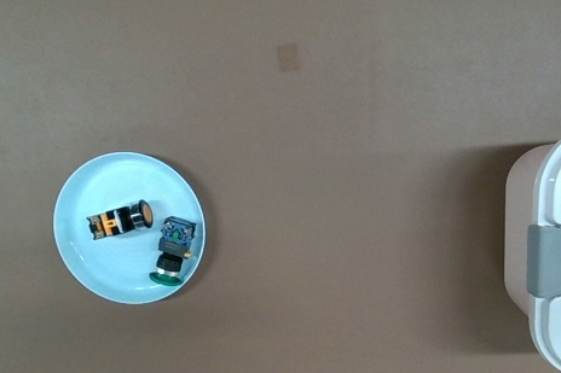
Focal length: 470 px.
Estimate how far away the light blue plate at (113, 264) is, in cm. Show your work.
Actual span ≈ 18.4 cm
Edge pixels: (78, 279), (180, 177)
Span in pixels = sqrt((180 - 78)^2 + (279 - 177)^2) = 144 px
Distance = focal length * actual span / span in pixels = 470 * 18.4 / 144 = 60.1 cm
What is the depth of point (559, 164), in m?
0.392
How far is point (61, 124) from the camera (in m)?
0.559
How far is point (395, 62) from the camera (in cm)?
52.6
